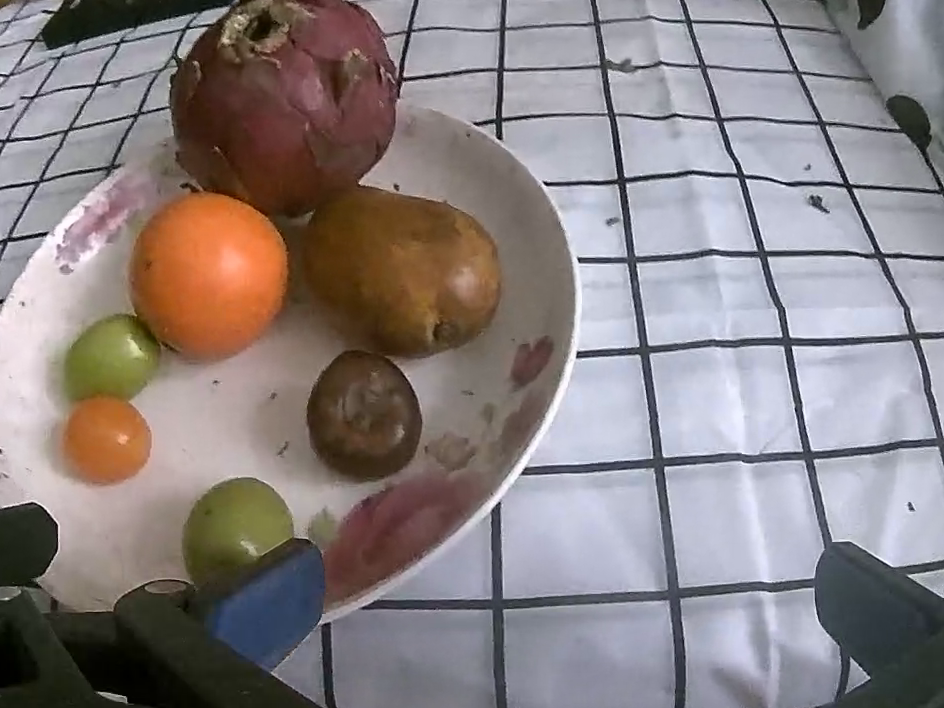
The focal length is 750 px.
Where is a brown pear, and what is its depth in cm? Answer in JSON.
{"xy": [402, 269], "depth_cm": 20.0}
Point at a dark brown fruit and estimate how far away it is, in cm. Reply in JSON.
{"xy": [364, 415], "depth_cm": 19.4}
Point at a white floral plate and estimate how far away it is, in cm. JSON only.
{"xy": [216, 414], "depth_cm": 21.5}
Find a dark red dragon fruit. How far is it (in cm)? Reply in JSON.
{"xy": [287, 95], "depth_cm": 19.2}
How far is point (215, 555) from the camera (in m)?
0.162
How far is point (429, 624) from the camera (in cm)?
18.7
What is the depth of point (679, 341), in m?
0.236
